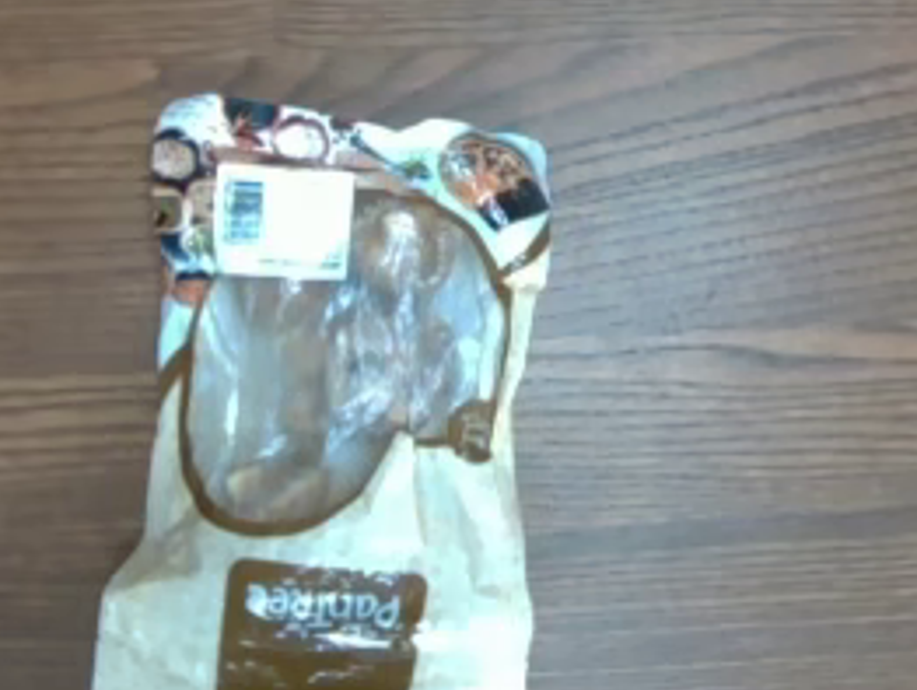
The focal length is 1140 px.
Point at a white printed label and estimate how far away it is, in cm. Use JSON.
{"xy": [281, 204], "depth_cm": 41.0}
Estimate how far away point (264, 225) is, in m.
0.409
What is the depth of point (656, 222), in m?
0.454
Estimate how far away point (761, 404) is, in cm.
44.7
